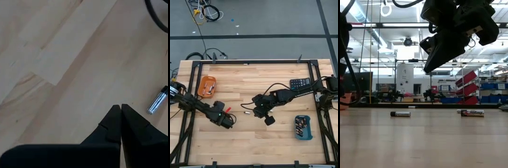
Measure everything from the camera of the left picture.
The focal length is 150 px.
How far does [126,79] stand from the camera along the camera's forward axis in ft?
0.68

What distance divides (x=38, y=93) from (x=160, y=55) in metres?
0.18

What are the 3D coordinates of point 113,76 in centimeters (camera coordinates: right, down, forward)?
(4.0, -1.1, 21.0)

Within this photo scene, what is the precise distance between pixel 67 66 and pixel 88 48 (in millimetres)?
40

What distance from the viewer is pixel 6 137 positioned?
19.7 cm

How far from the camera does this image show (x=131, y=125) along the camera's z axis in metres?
0.07

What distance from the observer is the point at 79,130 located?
0.633 ft

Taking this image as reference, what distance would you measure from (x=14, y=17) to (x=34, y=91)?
124 millimetres

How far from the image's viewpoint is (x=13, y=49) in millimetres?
231

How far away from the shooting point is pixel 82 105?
0.20m

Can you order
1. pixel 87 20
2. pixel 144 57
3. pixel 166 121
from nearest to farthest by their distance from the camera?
pixel 166 121 < pixel 144 57 < pixel 87 20

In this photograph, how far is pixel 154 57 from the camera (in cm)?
21.4

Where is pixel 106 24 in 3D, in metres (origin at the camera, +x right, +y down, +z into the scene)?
(0.035, -0.091, 0.234)

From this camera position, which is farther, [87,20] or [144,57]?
[87,20]

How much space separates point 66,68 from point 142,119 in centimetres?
15.6

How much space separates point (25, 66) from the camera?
22.3 centimetres

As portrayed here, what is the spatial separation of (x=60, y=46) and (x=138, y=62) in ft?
0.38

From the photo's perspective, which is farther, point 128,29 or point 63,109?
point 128,29

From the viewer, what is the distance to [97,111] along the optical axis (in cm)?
19.8

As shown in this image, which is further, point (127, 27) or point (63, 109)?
point (127, 27)

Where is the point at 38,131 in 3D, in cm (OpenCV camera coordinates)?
(-5.5, 5.8, 19.6)

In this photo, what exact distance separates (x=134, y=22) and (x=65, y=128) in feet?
0.60

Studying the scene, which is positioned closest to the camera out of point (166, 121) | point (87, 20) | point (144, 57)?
point (166, 121)
